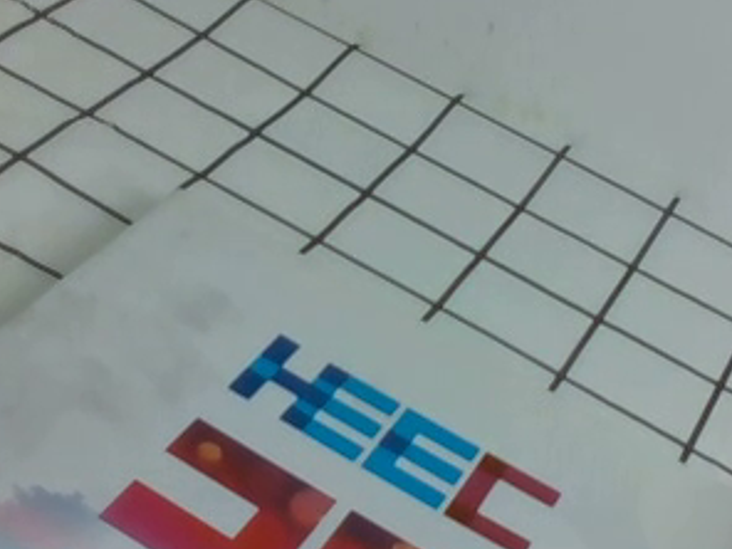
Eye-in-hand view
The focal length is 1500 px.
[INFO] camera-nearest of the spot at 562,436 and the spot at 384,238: The spot at 562,436
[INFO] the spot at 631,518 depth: 444 mm
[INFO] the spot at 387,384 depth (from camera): 460 mm
